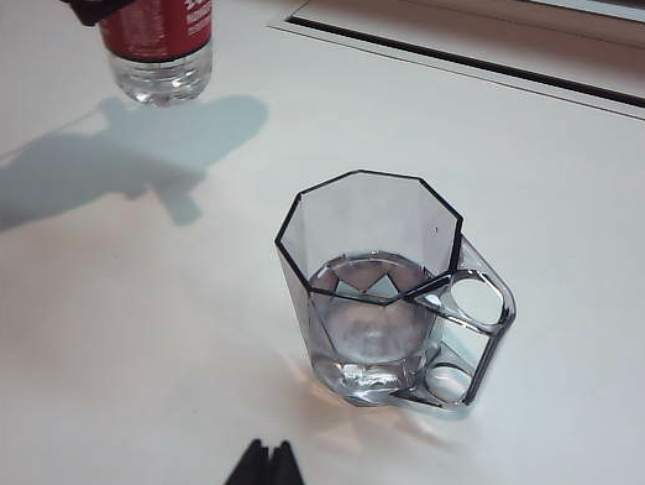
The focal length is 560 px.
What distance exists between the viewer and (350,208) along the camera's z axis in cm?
27.5

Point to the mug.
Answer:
(375, 292)

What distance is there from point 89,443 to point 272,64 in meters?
0.378

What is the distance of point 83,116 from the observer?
0.506m

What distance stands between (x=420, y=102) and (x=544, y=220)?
0.534 ft

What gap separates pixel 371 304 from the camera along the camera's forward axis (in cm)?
21.9

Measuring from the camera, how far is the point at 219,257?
0.378 meters

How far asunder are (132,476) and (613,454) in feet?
0.775

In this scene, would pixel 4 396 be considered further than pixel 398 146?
No

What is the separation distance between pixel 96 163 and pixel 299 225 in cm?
27.0

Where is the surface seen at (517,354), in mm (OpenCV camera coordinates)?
(108, 62, 313)

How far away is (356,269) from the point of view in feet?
0.957

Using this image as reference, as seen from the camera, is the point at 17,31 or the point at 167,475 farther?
the point at 17,31

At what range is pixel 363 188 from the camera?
0.882ft

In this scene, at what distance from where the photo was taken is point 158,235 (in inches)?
15.60

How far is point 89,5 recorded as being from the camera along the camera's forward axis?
28.3 centimetres

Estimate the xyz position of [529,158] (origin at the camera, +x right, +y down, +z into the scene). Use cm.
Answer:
(15.6, -6.3, 42.5)

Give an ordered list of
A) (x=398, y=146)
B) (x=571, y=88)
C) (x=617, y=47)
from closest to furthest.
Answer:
(x=398, y=146), (x=571, y=88), (x=617, y=47)
